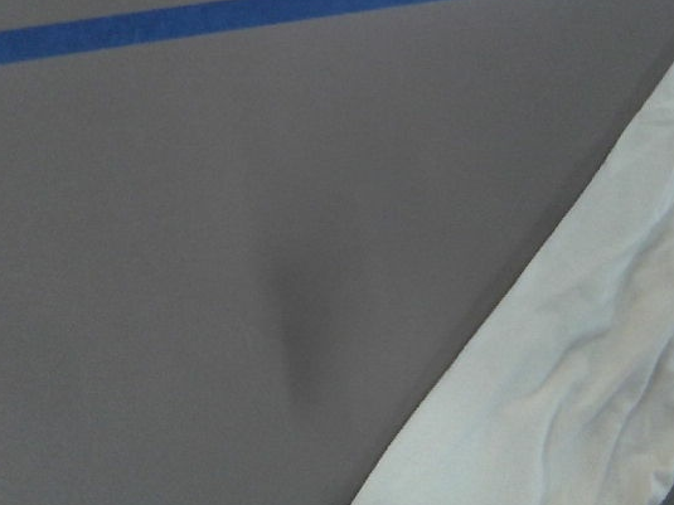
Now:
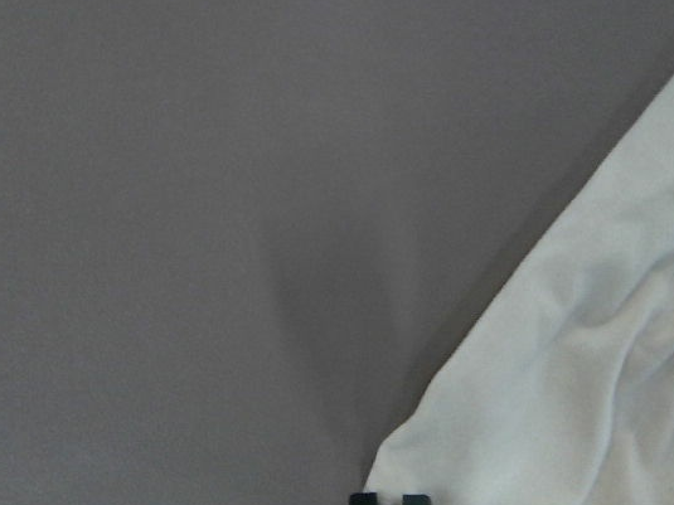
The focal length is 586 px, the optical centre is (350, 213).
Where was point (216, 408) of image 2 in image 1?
[223, 472]
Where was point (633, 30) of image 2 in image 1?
[543, 161]
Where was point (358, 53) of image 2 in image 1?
[327, 191]
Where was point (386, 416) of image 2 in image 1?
[359, 476]
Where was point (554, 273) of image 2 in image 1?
[490, 356]
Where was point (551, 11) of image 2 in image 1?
[476, 151]
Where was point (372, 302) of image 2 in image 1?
[345, 383]
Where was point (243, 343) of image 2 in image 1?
[244, 419]
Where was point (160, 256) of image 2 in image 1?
[179, 352]
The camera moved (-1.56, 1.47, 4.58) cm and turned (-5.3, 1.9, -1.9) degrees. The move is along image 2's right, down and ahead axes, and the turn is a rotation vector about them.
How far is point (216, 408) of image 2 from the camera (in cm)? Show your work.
Same point in image 1: (223, 472)
Lens distortion: small
Corrected for the turn = (223, 472) rotated by (5.3, -1.9, 1.9) degrees = (200, 407)
Parallax in x = 200 - 216 = -16 px
Pixels from centre = 200 - 350 = -150 px
Depth = (focal length * move right - pixels from centre * move ahead) / parallax = (586 * (-1.56) - (-150) * 4.58) / (-16) = (-914.16 - (-687)) / (-16) = -227.16 / (-16) = 14.2 cm
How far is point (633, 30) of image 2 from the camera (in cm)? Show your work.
Same point in image 1: (543, 161)
Lens distortion: small
Corrected for the turn = (543, 161) rotated by (5.3, -1.9, 1.9) degrees = (526, 113)
Parallax in x = 526 - 633 = -107 px
Pixels from centre = 526 - 350 = 176 px
Depth = (focal length * move right - pixels from centre * move ahead) / parallax = (586 * (-1.56) - 176 * 4.58) / (-107) = (-914.16 - 806.08) / (-107) = -1720.24 / (-107) = 16.1 cm
